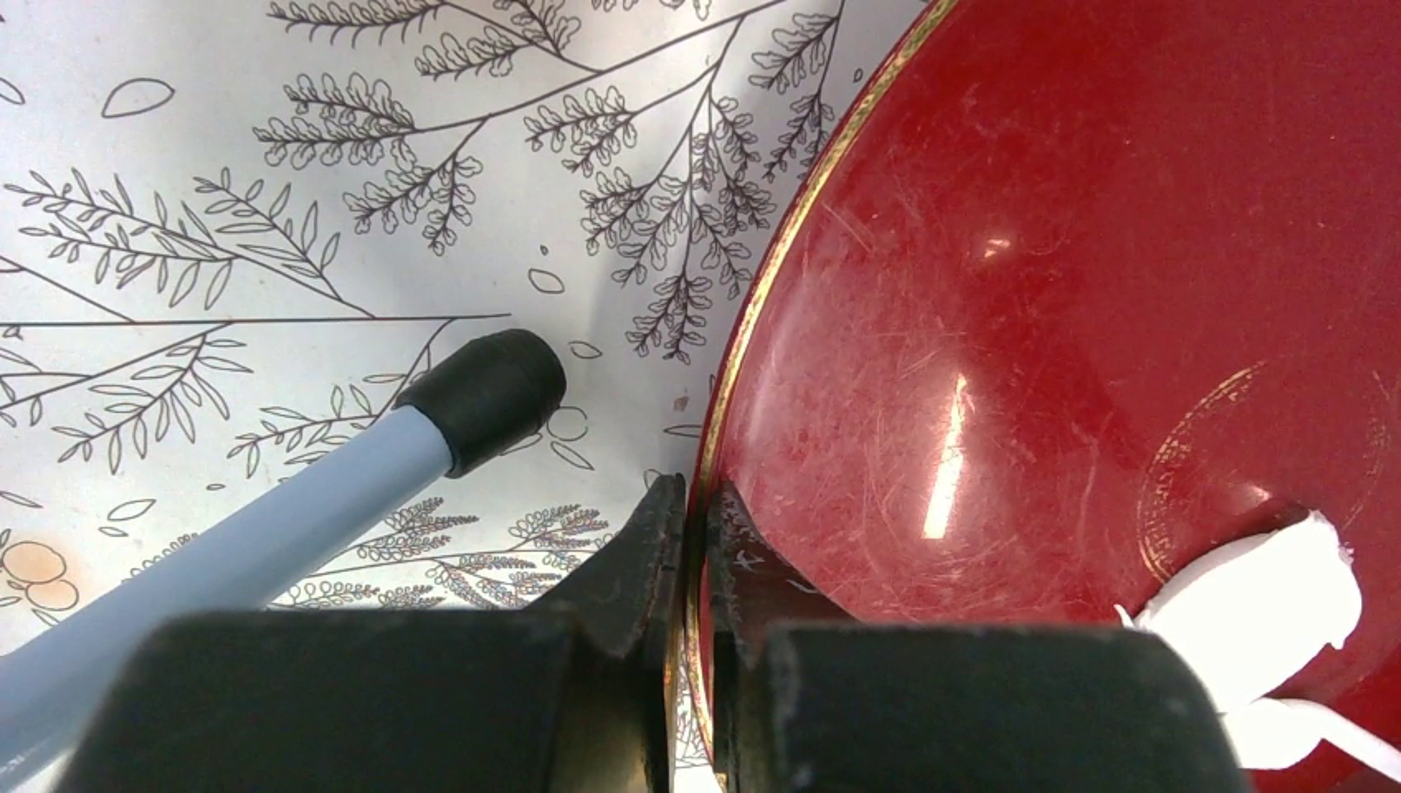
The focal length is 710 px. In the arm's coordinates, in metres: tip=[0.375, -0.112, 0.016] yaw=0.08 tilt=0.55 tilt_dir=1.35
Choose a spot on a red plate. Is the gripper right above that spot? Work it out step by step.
Red plate: at (1063, 364)
Where the gripper would land: (691, 487)
Offset right in the picture ≈ 0.080 m
Offset up in the picture ≈ 0.025 m
Picture right, in the arm's axes = (cos(yaw), sin(yaw)) = (cos(0.08), sin(0.08)) = (0.997, 0.080)
Picture up, in the arm's axes = (-sin(yaw), cos(yaw)) = (-0.080, 0.997)
Move = offset right × picture right + offset up × picture up = 0.080 × (0.997, 0.080) + 0.025 × (-0.080, 0.997) = (0.078, 0.031) m
Target = tip + move = (0.375, -0.112) + (0.078, 0.031) = (0.453, -0.081) m
Distance to move = √(0.078² + 0.031²) = 0.084 m
Lined up (within 0.02 m)? 0.084 ≥ 0.02, so no
